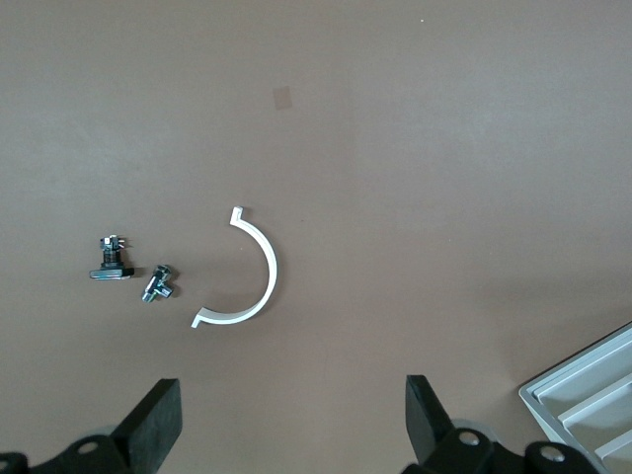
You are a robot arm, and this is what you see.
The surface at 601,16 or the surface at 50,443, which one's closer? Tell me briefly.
The surface at 601,16 is closer to the camera.
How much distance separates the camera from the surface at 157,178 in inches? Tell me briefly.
Its depth is about 21.9 in.
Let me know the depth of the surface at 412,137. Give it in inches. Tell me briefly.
Looks like 20.9 in.
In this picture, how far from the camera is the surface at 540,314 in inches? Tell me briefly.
22.3 in from the camera.
